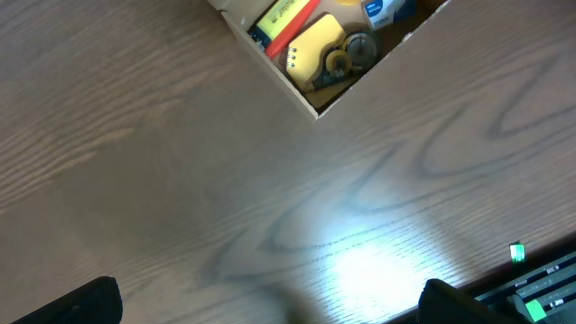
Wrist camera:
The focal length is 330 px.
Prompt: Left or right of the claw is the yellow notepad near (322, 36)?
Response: I'm going with right.

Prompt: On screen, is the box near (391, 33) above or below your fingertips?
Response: In the frame, the box near (391, 33) is above the fingertips.

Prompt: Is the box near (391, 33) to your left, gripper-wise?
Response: no

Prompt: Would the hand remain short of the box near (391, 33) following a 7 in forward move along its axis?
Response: yes

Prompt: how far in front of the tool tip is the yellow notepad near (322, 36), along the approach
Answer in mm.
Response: Still 337 mm.

